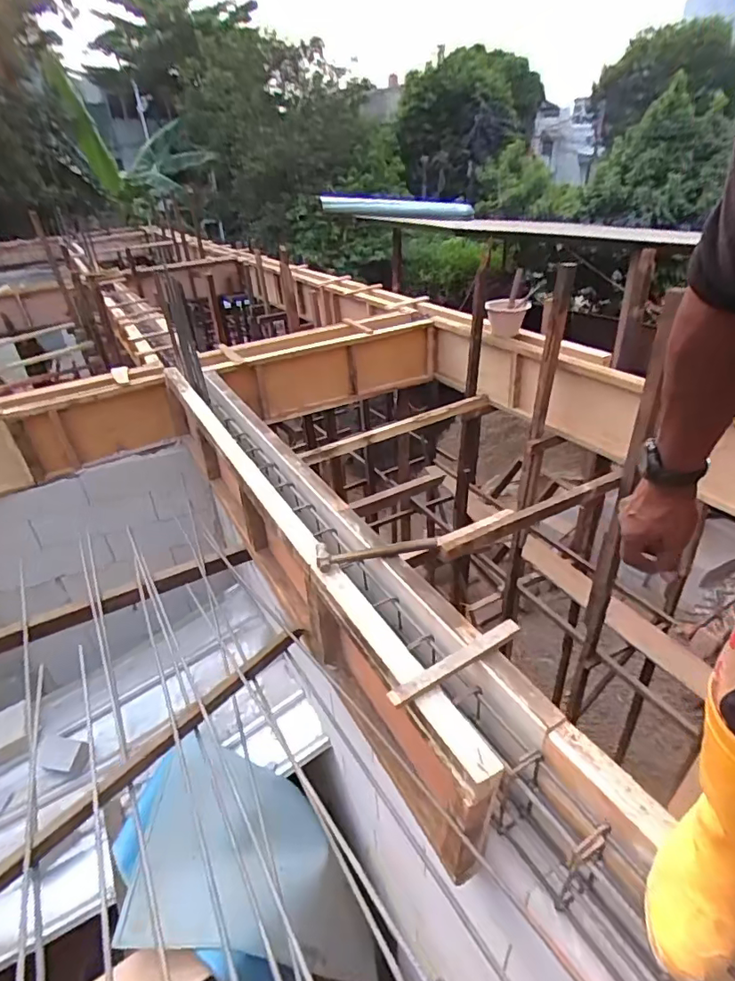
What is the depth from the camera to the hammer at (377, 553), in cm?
132.3
